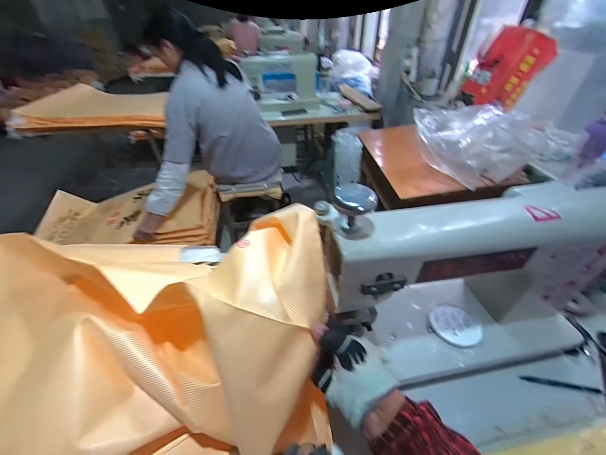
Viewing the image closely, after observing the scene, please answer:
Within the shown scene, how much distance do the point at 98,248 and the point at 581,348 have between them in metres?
1.028

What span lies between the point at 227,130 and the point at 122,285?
0.930m

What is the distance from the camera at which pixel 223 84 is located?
1.078 m

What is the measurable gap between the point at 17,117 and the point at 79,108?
11.87 inches

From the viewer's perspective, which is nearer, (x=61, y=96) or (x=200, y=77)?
(x=200, y=77)

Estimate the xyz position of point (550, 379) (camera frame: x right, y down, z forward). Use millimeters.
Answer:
(439, 270, 466)

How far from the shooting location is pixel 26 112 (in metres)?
1.437

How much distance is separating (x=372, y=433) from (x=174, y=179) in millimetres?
1155

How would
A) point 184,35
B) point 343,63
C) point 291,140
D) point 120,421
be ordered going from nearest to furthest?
point 120,421
point 184,35
point 291,140
point 343,63

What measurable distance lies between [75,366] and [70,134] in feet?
6.726

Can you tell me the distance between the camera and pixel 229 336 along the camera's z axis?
0.290m

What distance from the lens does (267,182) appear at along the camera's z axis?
140.9cm

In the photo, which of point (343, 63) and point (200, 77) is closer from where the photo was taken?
point (200, 77)

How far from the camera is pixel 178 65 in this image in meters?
1.085

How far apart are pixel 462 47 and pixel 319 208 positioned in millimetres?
1737

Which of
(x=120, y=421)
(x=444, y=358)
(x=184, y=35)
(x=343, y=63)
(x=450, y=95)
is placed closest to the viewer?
(x=120, y=421)

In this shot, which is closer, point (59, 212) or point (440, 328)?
point (440, 328)

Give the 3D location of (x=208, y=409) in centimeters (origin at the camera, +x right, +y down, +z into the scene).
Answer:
(-12.9, 24.8, 35.7)

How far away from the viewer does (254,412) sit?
0.293 metres

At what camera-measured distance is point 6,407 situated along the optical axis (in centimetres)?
40.0

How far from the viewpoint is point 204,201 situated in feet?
4.750

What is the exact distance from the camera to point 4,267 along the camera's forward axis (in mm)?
612

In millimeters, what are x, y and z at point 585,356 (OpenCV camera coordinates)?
(534, 243, 496)
